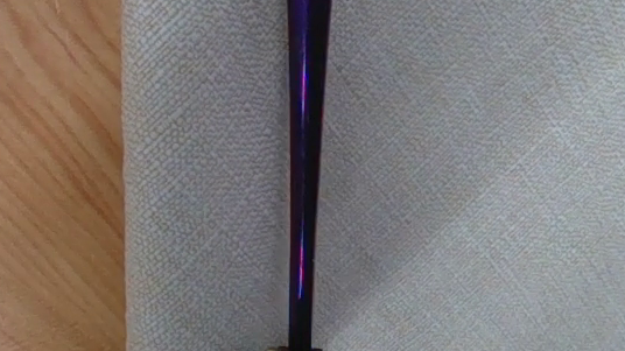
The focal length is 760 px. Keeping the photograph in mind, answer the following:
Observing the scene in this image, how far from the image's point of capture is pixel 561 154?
0.532ft

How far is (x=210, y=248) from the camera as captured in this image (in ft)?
0.464

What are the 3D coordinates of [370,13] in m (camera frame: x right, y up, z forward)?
(0.010, 0.028, 0.139)

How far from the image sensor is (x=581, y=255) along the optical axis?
172 millimetres

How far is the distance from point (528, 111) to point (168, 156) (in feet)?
0.240

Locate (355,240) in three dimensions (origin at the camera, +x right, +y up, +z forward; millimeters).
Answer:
(8, -13, 152)

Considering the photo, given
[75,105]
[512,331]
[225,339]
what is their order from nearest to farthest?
1. [75,105]
2. [225,339]
3. [512,331]

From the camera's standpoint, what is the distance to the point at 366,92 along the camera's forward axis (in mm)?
143

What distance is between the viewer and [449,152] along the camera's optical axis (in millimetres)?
153

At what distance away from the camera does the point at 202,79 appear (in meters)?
0.132

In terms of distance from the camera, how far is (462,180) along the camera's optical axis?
156 millimetres

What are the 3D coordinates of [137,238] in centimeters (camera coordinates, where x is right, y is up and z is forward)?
(-3.2, -1.2, 13.6)

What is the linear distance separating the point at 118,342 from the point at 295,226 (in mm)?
40

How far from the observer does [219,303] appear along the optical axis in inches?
5.72

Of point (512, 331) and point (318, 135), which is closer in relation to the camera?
point (318, 135)

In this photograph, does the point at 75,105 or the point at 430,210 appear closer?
the point at 75,105

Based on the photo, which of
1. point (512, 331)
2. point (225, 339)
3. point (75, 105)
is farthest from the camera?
point (512, 331)

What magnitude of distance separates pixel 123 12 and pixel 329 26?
35 millimetres

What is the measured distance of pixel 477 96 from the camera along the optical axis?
0.496 ft

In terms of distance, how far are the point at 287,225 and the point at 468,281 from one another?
45mm

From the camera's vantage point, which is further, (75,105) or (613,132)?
(613,132)

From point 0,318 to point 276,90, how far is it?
64 mm

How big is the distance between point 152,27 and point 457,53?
0.187 feet
